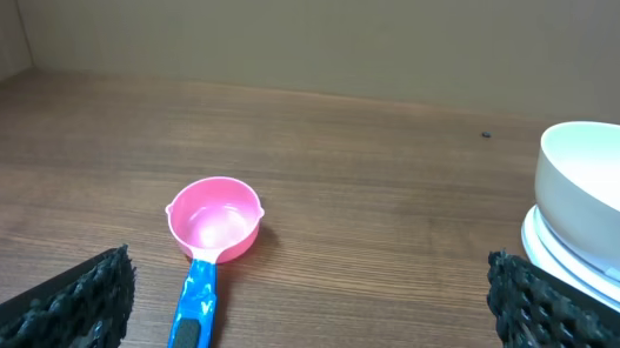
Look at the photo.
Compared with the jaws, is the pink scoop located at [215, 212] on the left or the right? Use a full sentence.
To reach the pink scoop located at [215, 212], the hand has to go left.
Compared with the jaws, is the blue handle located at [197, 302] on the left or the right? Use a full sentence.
To reach the blue handle located at [197, 302], the hand has to go left.
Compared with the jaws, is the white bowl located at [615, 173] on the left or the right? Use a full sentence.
To reach the white bowl located at [615, 173], the hand has to go right.
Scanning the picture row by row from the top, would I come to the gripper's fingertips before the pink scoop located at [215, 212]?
No.
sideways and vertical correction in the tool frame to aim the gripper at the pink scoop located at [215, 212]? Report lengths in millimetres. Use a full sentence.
It's 90 millimetres left and 130 millimetres down in the gripper's frame.
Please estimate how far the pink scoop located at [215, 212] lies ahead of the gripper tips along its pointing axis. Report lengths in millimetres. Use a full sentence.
The gripper's remaining advance to be level with the pink scoop located at [215, 212] is 196 millimetres.
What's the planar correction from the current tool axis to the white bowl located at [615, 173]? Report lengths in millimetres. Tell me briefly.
You'd move 280 millimetres right and 116 millimetres down.
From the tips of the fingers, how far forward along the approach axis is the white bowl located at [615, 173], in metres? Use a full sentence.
In the gripper's forward direction, the gap from the tips to the white bowl located at [615, 173] measures 0.236 metres.
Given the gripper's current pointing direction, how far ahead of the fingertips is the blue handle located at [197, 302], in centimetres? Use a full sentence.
Looking down the gripper's axis, the fingertips are behind the blue handle located at [197, 302] by 10.8 centimetres.
